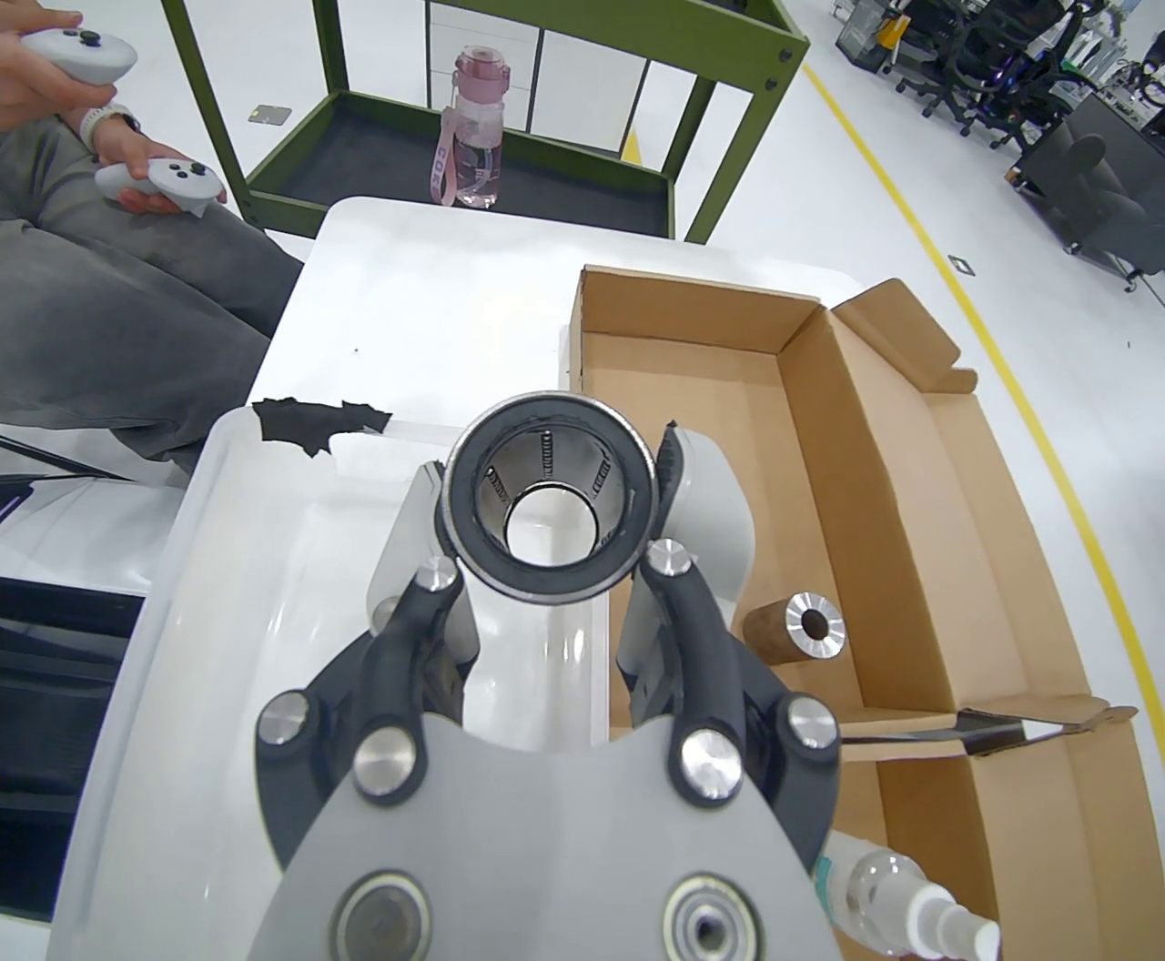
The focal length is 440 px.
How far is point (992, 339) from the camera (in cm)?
159.7
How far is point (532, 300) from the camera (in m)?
0.41
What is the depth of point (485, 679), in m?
0.26
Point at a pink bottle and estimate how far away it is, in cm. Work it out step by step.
Pixel: (473, 126)
Opposite edges: (440, 124), (502, 130)
Size in the image = sqrt((502 - 440)^2 + (130 - 124)^2) = 62 px
True size: about 10.0 cm
Depth = focal length * true size / size in the image = 440 * 10.0 / 62 = 71.0 cm
